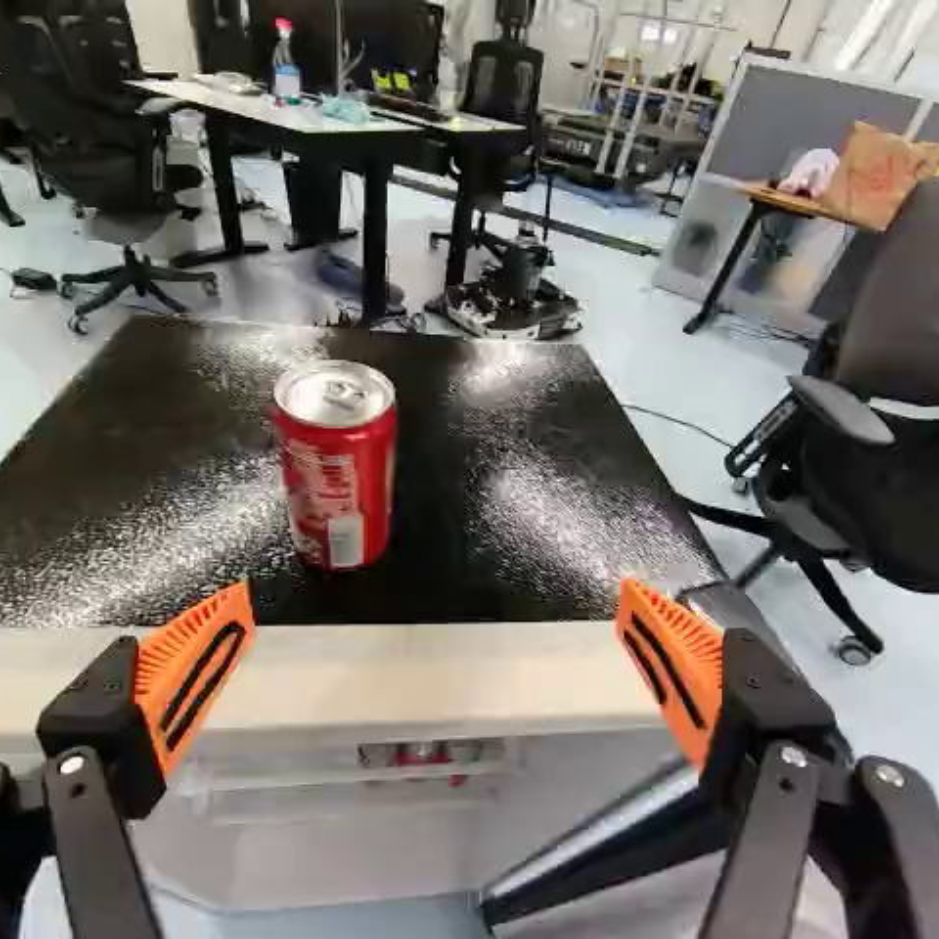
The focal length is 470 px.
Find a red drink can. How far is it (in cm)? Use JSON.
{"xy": [337, 462], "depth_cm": 21.1}
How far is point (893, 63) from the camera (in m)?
2.518
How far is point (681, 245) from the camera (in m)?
3.044
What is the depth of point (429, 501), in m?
0.314
